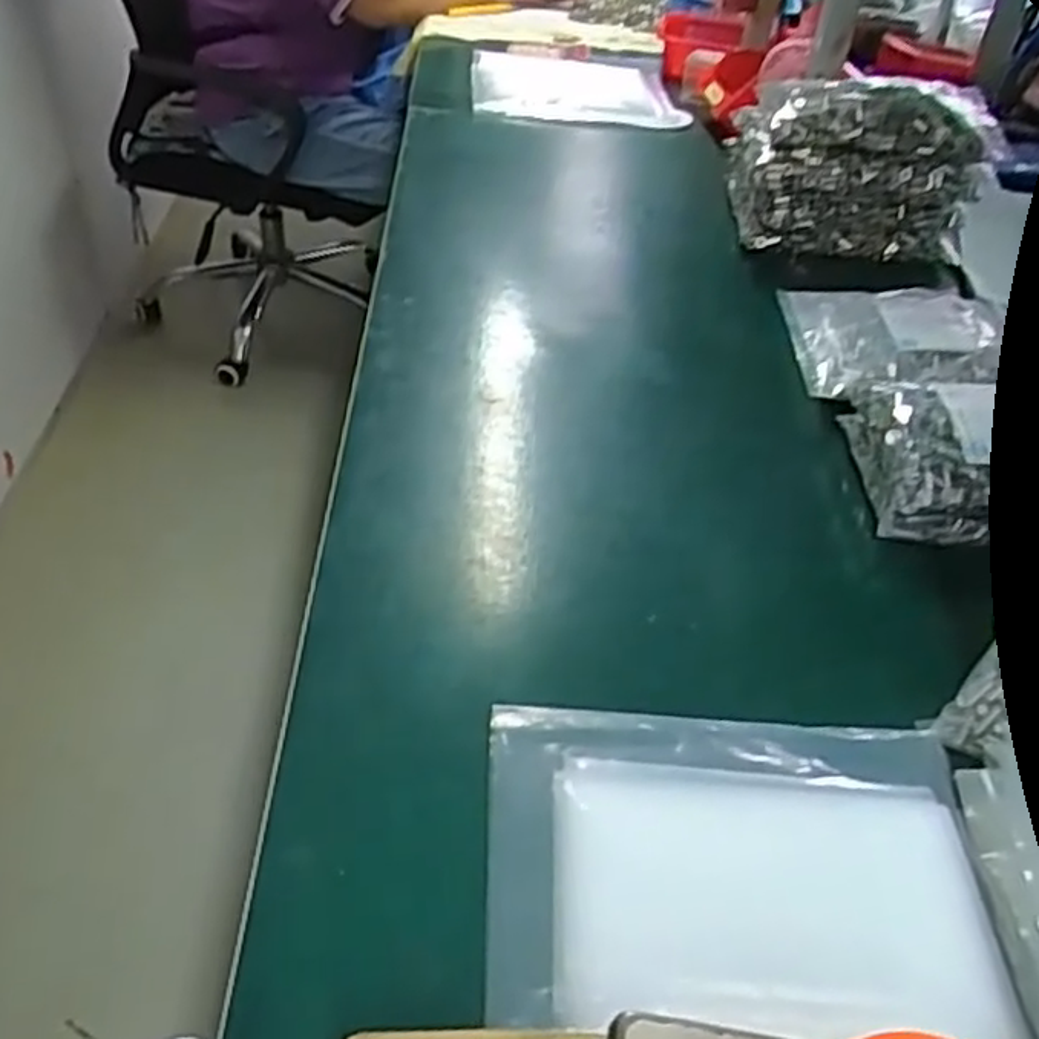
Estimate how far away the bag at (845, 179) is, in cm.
101.2
